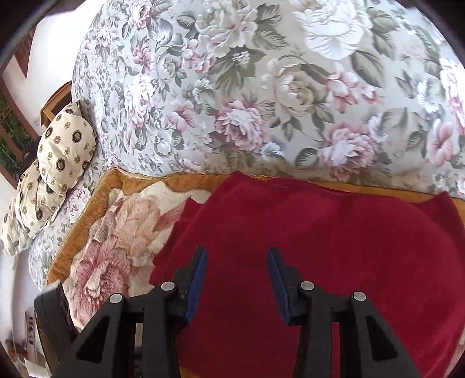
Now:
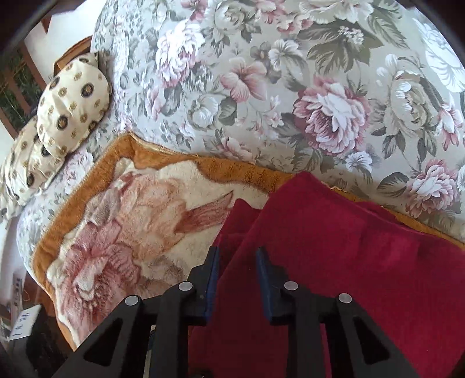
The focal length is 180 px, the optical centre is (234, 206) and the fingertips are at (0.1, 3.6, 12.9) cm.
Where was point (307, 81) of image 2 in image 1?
[218, 105]
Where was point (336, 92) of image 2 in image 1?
[237, 107]
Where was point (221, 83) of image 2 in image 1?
[169, 120]
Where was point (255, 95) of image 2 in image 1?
[190, 125]
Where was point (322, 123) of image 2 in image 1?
[235, 132]
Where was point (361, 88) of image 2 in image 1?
[252, 97]
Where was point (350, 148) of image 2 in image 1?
[259, 143]
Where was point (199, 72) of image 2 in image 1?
[155, 114]
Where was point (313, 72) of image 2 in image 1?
[220, 98]
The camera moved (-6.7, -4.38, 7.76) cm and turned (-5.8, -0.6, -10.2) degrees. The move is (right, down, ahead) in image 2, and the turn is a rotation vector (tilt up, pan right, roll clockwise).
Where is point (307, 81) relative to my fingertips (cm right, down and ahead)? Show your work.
In image 1: (218, 105)
Lens distortion: too large to triangulate
Depth by eye ≈ 13.8 cm
Right of the camera ≈ 7.5 cm
Down from the camera ≈ -12.7 cm
Offset = (right, down, depth) - fingertips = (7.5, -12.7, 13.8) - (0.1, 3.6, 12.9) = (7.4, -16.3, 0.9) cm
Between the fingers? no
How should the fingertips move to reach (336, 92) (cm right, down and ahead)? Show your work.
In image 1: (237, 107)
Lens distortion: too large to triangulate
Depth by eye ≈ 12.8 cm
Right of the camera ≈ 10.0 cm
Down from the camera ≈ -11.2 cm
Offset = (right, down, depth) - fingertips = (10.0, -11.2, 12.8) - (0.1, 3.6, 12.9) = (9.9, -14.8, -0.1) cm
Between the fingers? no
